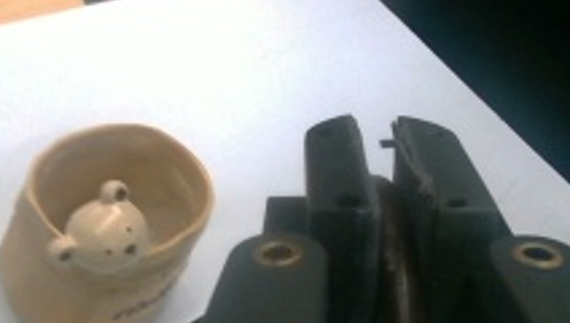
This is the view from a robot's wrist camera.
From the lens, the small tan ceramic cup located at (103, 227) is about 21 centimetres away.
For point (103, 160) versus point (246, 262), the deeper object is point (103, 160).
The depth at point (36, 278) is 24 centimetres.
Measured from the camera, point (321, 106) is 46 centimetres away.
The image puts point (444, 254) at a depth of 8 centimetres.
